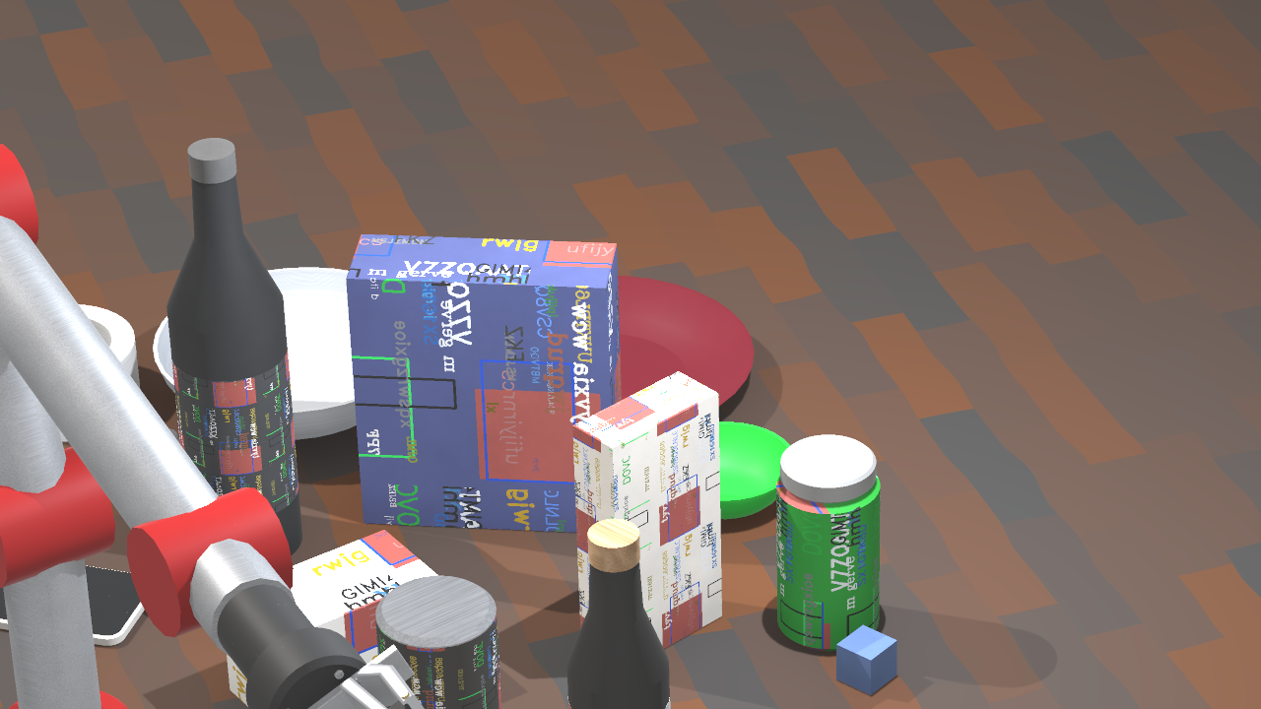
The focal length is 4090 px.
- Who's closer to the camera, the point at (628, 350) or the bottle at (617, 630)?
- the bottle at (617, 630)
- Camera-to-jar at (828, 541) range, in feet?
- approximately 8.5 ft
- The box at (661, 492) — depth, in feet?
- approximately 8.5 ft
